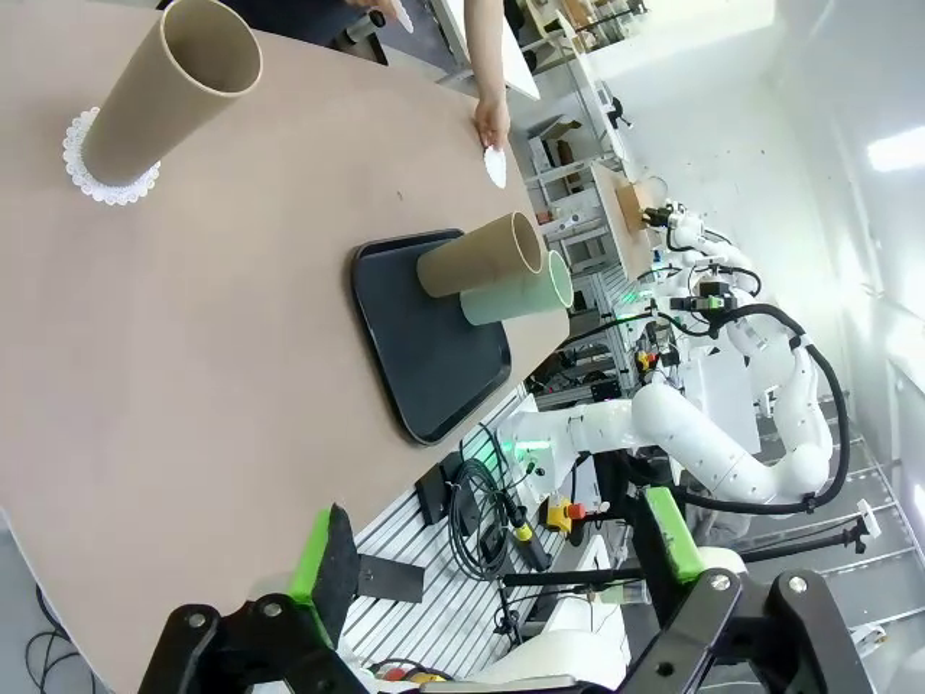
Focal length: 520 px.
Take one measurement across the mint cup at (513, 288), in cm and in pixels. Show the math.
Actual size: about 17.8 cm
Opposite edges: (460, 299), (570, 277)
Apparent size = sqrt((570 - 460)^2 + (299 - 277)^2) = 112 px
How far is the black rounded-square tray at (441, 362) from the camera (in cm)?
72.0
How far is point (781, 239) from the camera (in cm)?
424.8
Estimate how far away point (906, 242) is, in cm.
266.3
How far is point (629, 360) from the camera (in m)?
2.504
